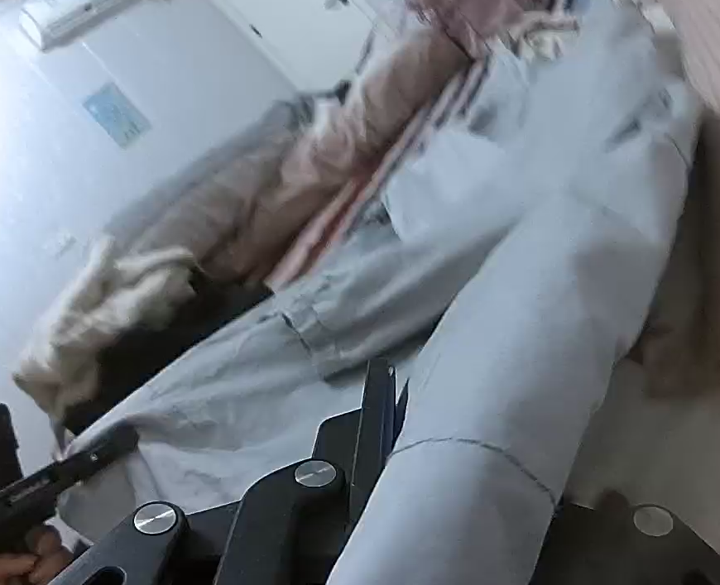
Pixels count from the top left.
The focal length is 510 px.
Prompt: Find the depth of the surface at (118, 165). [inches] No need to be exact. Return JSON.
Response: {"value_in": 108}

Prompt: Tell me by how much the surface at (450, 60) is farther from the camera than the surface at (189, 182). [inches] No need to be exact. Return JSON.
Response: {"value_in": 6}

Prompt: What's the distance to the surface at (131, 218) from the camera position? [inches] No need to be exact. Return JSON.
Response: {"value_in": 35}

Prompt: please estimate depth for the surface at (333, 2)
[inches] No need to be exact. Return JSON.
Response: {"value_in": 125}

Prompt: Looking at this photo, what's the depth of the surface at (135, 325)? [inches] No need to be exact. Return JSON.
Response: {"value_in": 23}

Prompt: Q: distance between the surface at (189, 182) and the surface at (118, 165)? [inches] No need to be exact. Return JSON.
Response: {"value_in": 87}

